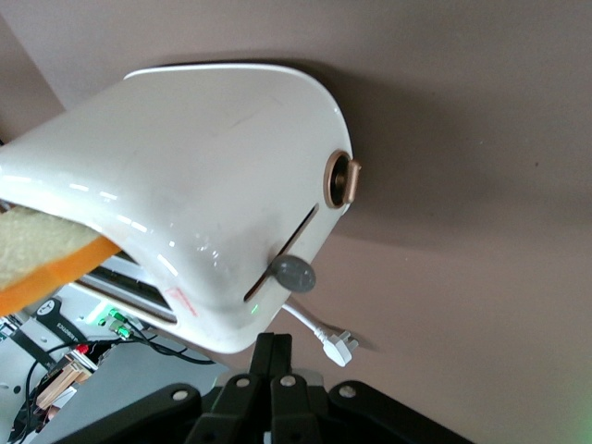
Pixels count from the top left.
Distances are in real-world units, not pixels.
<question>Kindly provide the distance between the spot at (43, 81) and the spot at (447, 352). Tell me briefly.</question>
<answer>That's roughly 55.3 centimetres.</answer>
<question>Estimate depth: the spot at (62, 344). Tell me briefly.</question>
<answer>Estimated at 76.8 centimetres.</answer>
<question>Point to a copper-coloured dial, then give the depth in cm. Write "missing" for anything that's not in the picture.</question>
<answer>(341, 179), 23.7 centimetres</answer>
